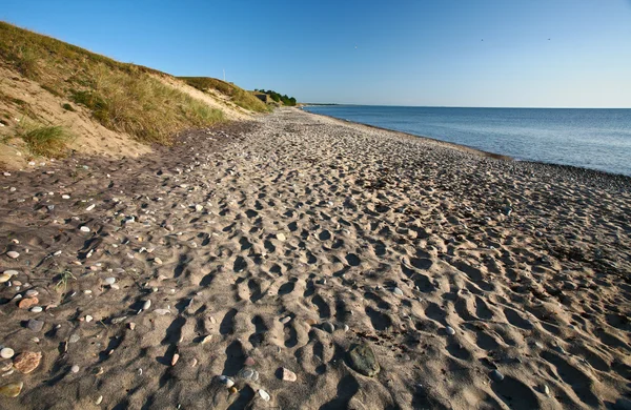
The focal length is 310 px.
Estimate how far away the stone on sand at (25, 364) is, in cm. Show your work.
Endpoints: (13, 362), (41, 362)
Real size ≈ 23.1 cm
Apparent size = 41 - 13 = 28 px
Depth = focal length × real size / apparent size = 310 × 23.1 / 28 = 255.8 cm
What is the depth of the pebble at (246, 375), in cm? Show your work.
Endpoints: (236, 375), (258, 375)
Real size ≈ 20.2 cm
Apparent size = 258 - 236 = 22 px
Depth = focal length × real size / apparent size = 310 × 20.2 / 22 = 284.6 cm
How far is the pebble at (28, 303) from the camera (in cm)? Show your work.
Endpoints: (18, 304), (38, 302)
Real size ≈ 21.0 cm
Apparent size = √((38 - 18)² + (304 - 302)²) = 20 px
Depth = focal length × real size / apparent size = 310 × 21.0 / 20 = 325.5 cm
